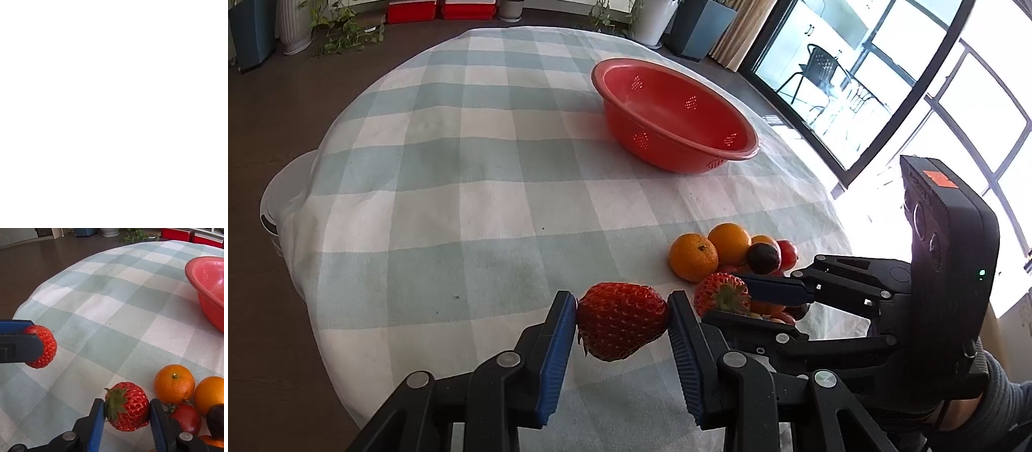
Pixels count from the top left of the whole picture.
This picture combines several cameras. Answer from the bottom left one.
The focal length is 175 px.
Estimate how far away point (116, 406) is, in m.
0.110
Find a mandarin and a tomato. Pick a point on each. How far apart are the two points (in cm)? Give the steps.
Mandarin: at (174, 383), depth ≈ 14.1 cm
Tomato: at (187, 417), depth ≈ 12.7 cm
Difference in the image plane ≈ 2.7 cm
Depth difference = 14.1 - 12.7 = 1.4 cm
Distance = √(difference in the image plane² + depth difference²) = √(2.7² + 1.4²) = 3.0 cm
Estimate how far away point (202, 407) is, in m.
0.131
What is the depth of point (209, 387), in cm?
13.2
